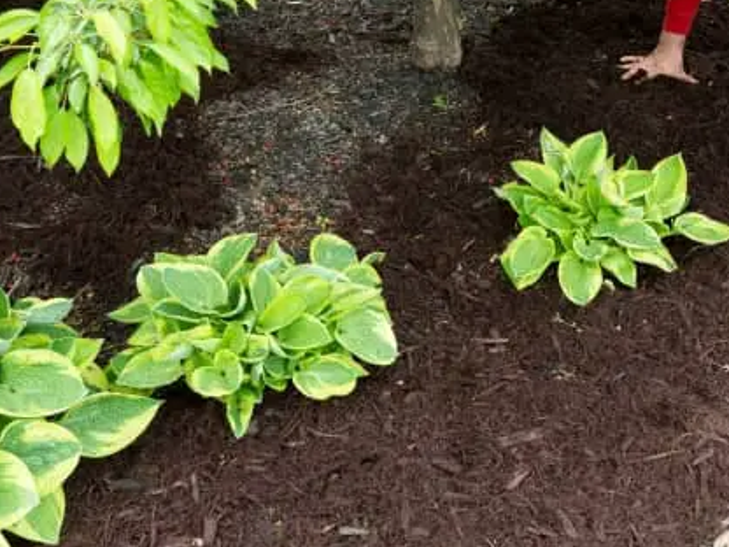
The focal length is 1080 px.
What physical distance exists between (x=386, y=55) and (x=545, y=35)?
1.94 feet

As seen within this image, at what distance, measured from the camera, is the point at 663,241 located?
2.93 metres

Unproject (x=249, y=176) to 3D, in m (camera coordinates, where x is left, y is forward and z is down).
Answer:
(0.34, 3.24, -0.29)

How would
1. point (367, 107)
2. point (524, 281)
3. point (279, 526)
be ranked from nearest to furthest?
point (279, 526), point (524, 281), point (367, 107)

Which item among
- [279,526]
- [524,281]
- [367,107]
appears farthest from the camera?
[367,107]

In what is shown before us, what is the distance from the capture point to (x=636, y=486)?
2.28 metres

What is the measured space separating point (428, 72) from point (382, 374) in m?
1.48

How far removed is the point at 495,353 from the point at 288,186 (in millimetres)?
931

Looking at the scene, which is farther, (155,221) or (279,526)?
(155,221)

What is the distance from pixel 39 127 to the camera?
5.53ft

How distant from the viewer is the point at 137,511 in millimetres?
2248

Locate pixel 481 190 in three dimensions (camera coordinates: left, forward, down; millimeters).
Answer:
(-339, 3113, -242)

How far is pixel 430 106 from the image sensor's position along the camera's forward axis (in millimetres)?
3516

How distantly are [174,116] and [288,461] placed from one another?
4.98 feet

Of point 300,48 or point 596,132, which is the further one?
point 300,48

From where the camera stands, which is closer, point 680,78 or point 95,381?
point 95,381

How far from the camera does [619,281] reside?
9.10ft

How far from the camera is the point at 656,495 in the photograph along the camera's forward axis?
227 centimetres

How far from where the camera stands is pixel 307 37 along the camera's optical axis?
397 cm

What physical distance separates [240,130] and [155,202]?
46cm

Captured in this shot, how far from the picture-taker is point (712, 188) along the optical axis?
3.07 meters

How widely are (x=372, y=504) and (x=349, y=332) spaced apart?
0.39m

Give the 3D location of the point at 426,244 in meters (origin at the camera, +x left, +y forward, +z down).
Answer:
(-0.17, 2.91, -0.08)
